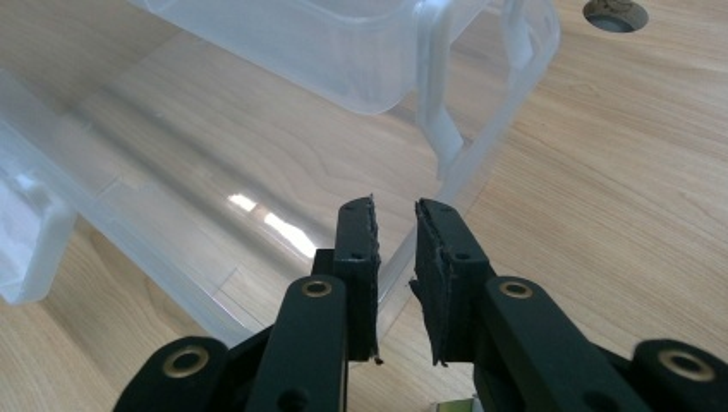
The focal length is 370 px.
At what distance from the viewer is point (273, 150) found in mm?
265

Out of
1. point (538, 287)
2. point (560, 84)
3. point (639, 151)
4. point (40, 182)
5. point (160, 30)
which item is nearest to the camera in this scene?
point (538, 287)

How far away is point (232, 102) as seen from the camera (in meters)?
0.293

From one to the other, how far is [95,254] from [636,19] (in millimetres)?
446

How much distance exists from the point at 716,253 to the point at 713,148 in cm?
7.8

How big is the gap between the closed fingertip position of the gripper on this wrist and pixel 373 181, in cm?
13.5

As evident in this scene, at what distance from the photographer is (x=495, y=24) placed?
0.321 m

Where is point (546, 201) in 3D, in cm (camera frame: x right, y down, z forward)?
(11.3, -0.2, 22.9)

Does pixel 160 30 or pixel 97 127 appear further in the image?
pixel 160 30

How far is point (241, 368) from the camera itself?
63 millimetres

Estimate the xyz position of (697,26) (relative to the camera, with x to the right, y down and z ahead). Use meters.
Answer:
(0.270, -0.145, 0.300)

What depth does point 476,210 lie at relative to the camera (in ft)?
0.755

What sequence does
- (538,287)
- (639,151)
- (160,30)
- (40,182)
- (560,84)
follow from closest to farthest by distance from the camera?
(538,287)
(40,182)
(639,151)
(560,84)
(160,30)

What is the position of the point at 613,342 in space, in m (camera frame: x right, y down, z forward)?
(0.126, 0.069, 0.187)

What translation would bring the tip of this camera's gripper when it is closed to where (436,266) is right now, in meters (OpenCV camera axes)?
(0.007, 0.007, -0.030)

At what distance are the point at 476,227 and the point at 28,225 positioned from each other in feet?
0.719

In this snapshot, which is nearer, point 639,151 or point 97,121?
point 639,151

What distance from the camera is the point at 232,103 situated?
0.957 ft

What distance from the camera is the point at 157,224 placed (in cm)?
24.1

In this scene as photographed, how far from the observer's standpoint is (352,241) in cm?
8.5

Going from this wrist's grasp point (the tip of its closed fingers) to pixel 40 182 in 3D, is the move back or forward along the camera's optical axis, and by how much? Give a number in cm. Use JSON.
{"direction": "forward", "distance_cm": 2.7}

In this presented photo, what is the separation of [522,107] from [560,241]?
10.6 cm

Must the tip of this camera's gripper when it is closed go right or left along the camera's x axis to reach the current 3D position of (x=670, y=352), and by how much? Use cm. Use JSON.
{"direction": "right", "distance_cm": 3.7}

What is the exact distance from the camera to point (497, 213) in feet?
0.746

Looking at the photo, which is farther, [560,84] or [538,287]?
[560,84]

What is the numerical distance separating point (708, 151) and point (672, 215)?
0.061 metres

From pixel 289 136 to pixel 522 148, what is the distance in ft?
0.533
